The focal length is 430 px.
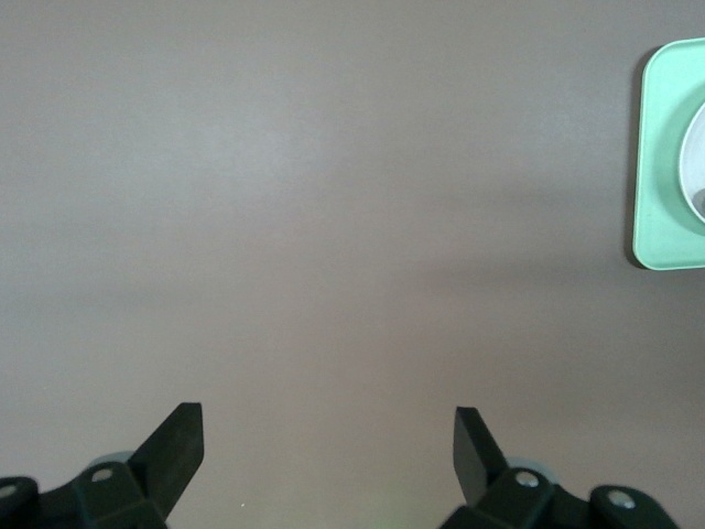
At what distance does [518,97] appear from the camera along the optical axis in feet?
1.68

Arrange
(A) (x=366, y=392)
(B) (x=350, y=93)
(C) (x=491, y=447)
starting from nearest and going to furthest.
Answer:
(C) (x=491, y=447) → (B) (x=350, y=93) → (A) (x=366, y=392)

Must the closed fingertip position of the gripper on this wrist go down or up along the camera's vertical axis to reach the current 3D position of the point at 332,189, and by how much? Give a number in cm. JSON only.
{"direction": "up", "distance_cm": 16.6}

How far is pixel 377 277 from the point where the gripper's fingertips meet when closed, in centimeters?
41.4

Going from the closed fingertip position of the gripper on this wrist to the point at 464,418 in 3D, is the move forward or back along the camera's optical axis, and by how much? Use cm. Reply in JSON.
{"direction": "back", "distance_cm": 2.4}

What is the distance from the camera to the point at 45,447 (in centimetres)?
67.1

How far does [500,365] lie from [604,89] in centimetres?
36.9

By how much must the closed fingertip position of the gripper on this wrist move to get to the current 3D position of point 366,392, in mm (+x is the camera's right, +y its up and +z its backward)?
(25, -115, -447)

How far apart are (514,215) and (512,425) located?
0.985ft

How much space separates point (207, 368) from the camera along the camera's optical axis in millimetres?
620

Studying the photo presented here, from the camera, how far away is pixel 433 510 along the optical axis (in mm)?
649

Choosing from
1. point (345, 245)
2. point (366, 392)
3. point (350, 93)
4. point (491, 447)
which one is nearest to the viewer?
point (491, 447)

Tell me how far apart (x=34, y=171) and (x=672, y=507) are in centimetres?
101.4

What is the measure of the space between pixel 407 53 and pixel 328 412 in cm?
49.2

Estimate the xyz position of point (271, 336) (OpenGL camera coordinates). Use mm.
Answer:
(-119, -95, -602)

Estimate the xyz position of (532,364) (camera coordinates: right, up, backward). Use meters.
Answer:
(0.243, -0.131, -0.585)

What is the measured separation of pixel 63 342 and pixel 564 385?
2.381 ft

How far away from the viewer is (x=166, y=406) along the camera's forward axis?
2.098ft

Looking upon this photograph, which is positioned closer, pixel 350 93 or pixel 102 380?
pixel 350 93

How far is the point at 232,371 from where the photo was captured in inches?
24.37

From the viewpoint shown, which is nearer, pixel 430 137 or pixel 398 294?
pixel 430 137

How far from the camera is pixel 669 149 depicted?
51.1 centimetres

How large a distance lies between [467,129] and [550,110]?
100 millimetres

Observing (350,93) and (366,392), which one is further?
(366,392)

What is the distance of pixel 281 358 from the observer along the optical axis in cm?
60.9

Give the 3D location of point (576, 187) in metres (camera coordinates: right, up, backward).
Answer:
(0.276, 0.102, -0.531)

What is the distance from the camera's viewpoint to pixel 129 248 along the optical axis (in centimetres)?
58.7
